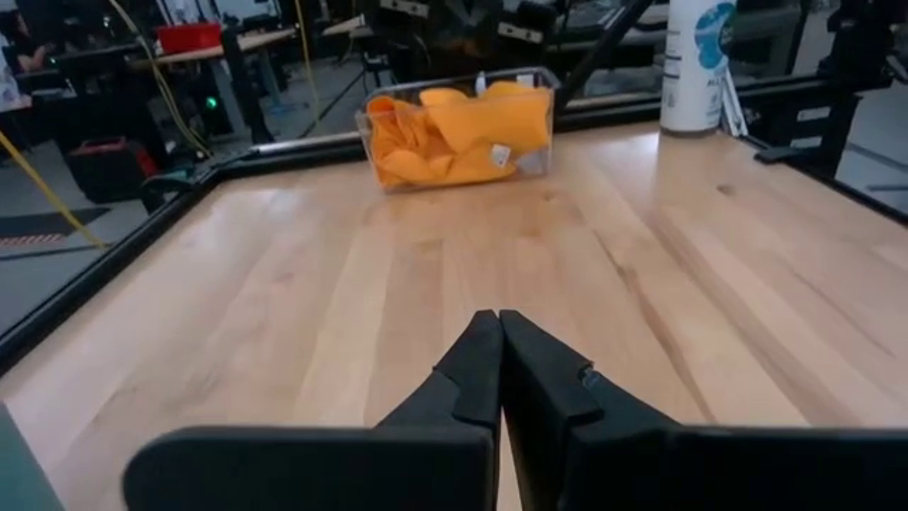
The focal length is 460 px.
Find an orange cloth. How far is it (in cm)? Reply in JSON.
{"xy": [436, 136], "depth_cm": 54.4}
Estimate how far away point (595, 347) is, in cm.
30.2
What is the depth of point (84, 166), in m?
3.356
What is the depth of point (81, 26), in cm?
337.6
